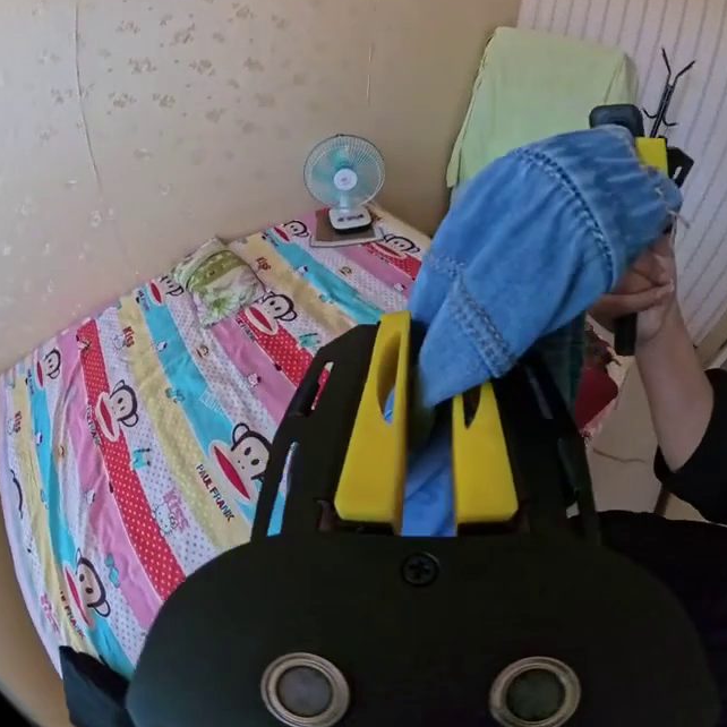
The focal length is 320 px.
(1) Determine the distance from point 233,294 to point 323,58. In metres, please. Reply in plain English.
Solution: Somewhere around 1.15 metres.
(2) Determine the distance from point 399,244 to point 214,258. In metres, please. Reply in plain English.
Solution: Somewhere around 0.84 metres.
(3) Determine the distance from point 206,352 to point 384,197. In metres, please. Reply in plain English.
Solution: Somewhere around 1.43 metres.
(4) From this vantage point, how far off is point 384,197 (metres)? Reply in plain English.
Solution: 1.84 metres from the camera.
(5) I need to know if point 399,244 is closer than 0.95 metres to the camera.
Solution: no
